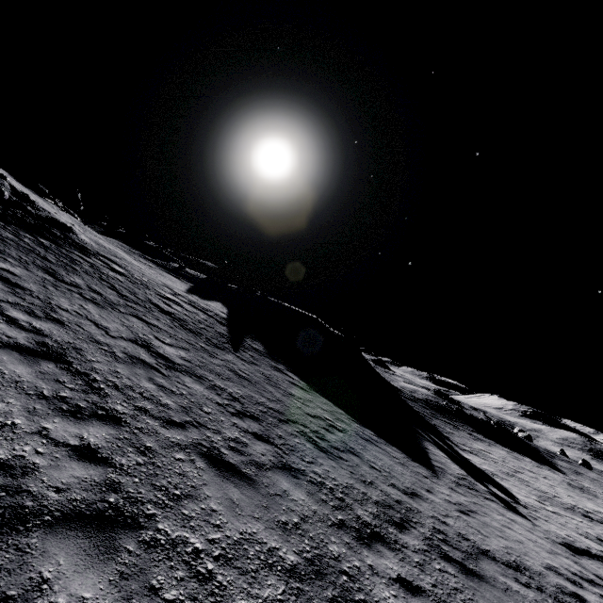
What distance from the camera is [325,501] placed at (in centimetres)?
655

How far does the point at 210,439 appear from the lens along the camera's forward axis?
6508 mm

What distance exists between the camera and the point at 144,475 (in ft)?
15.2

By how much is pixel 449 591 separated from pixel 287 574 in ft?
12.3

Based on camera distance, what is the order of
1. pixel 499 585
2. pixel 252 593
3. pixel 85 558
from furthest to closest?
pixel 499 585
pixel 252 593
pixel 85 558

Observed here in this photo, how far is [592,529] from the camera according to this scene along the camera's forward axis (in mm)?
16359

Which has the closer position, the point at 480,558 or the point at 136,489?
the point at 136,489

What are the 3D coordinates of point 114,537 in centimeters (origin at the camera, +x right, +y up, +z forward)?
(-219, -276, 353)

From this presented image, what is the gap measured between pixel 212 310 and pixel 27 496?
65.3ft

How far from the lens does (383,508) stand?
7.67 meters

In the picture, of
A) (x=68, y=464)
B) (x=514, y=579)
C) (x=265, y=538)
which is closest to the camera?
(x=68, y=464)

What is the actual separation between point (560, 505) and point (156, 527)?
83.8 ft

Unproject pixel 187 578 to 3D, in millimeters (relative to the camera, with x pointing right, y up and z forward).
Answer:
(-1331, -3242, 3535)

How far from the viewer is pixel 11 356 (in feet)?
18.4

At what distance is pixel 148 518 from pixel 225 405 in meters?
4.53

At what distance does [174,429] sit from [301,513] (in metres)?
3.00

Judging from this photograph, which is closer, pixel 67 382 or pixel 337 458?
pixel 67 382

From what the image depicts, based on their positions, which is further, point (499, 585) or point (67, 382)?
point (499, 585)

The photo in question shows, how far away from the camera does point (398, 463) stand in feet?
38.8

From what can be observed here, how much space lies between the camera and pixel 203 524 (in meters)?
4.35

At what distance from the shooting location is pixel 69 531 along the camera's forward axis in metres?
3.33

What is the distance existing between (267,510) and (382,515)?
351cm

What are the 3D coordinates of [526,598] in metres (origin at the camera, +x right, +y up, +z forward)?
(5.07, -6.71, 6.80)
